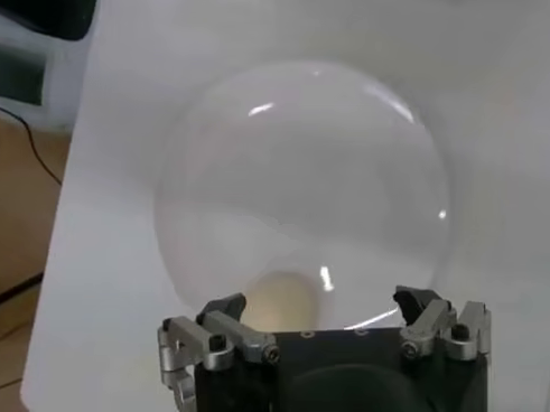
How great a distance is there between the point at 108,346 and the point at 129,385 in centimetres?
4.9

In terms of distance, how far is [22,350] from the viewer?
1.08m

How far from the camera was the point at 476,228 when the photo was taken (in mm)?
413

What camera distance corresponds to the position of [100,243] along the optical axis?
1.329 feet

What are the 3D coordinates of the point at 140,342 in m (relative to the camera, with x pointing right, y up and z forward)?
(-0.146, -0.148, 0.409)

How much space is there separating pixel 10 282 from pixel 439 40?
1220 mm

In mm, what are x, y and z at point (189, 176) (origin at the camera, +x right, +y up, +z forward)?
(-90, 31, 403)

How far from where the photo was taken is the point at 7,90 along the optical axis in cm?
89.4

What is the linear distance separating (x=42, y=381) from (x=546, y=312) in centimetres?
57.8

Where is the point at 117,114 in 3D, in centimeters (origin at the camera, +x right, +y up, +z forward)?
(-16.7, 9.7, 40.5)

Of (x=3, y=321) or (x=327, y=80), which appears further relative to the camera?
(x=3, y=321)

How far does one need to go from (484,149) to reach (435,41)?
0.449ft

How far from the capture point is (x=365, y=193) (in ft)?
1.34

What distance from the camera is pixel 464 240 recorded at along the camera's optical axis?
1.356 feet

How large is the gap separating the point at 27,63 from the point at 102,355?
78.6cm

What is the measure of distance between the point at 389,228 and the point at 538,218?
7.24 inches

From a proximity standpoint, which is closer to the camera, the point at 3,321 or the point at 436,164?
the point at 436,164

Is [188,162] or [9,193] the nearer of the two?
[188,162]

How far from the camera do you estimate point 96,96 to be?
404mm

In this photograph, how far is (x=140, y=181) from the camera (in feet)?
1.33

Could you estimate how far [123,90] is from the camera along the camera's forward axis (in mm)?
405
